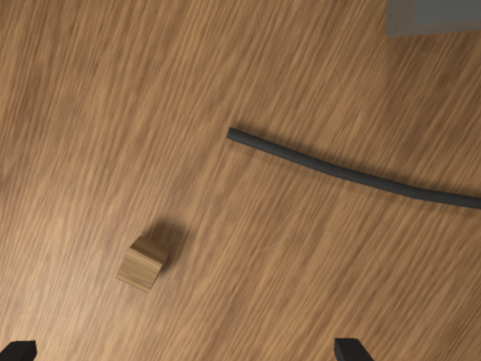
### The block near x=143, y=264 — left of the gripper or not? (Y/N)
Y

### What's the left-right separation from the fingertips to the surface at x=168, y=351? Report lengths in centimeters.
2.7 cm left

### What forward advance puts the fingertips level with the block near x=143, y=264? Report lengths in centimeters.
13.6 cm

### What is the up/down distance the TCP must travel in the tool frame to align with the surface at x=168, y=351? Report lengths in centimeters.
10.9 cm down

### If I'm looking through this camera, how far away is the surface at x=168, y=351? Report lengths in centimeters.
29.5 cm

